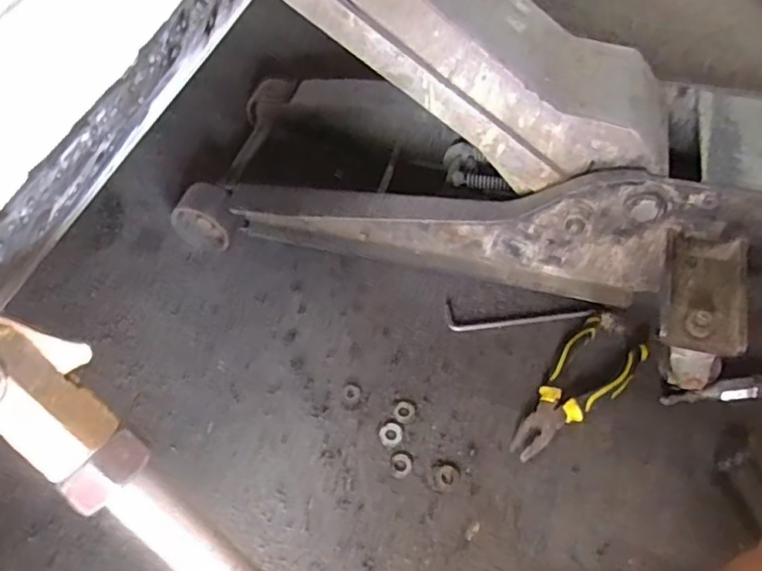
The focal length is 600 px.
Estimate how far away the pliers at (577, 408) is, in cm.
63.9
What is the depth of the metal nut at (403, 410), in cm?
64.0
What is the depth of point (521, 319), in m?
0.701
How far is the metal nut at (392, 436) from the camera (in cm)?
62.3
